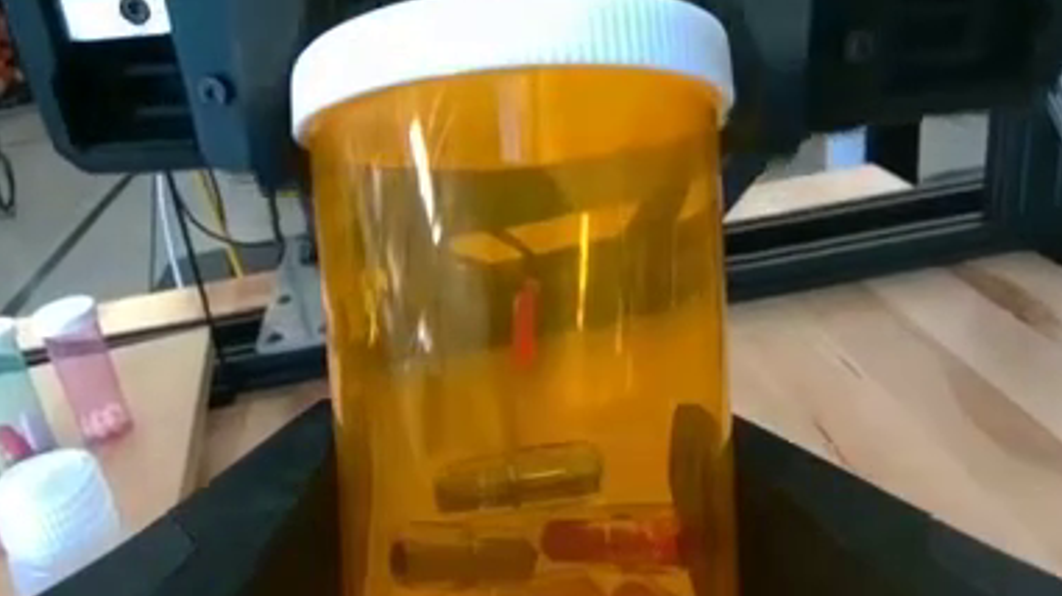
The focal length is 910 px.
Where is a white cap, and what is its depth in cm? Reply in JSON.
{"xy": [478, 29], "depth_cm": 7.9}
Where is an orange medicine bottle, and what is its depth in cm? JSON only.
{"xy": [508, 107], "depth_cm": 7.9}
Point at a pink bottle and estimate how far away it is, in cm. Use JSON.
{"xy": [62, 321], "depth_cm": 38.3}
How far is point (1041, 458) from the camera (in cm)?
35.2
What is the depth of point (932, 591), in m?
0.062
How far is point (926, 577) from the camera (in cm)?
6.4
